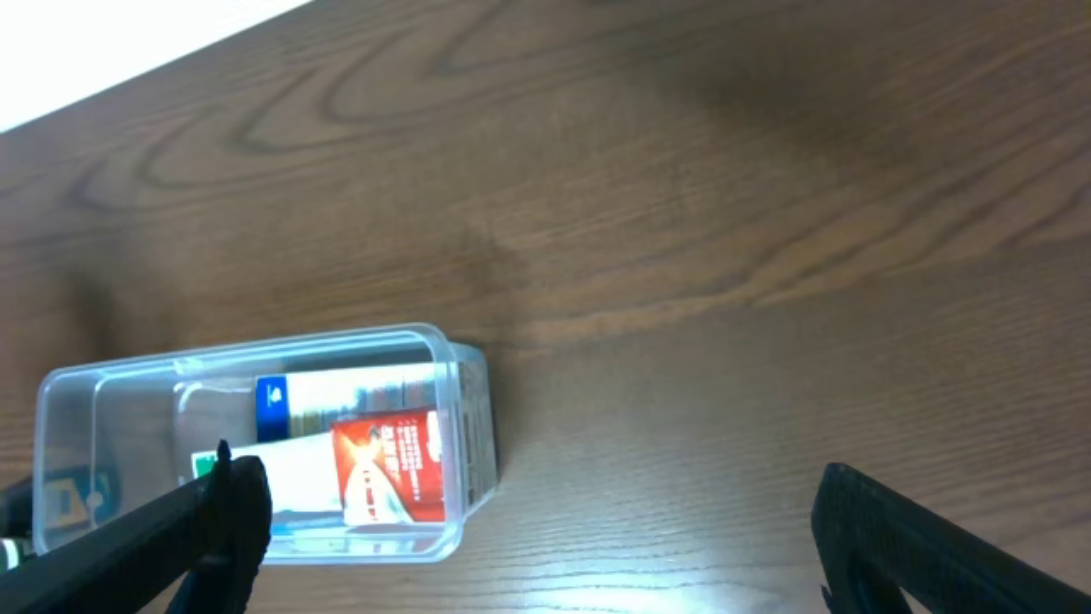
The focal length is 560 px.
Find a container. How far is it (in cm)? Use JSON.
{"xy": [138, 415], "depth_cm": 43.0}
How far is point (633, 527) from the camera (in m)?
0.366
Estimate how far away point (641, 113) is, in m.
0.392
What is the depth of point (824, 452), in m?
0.341
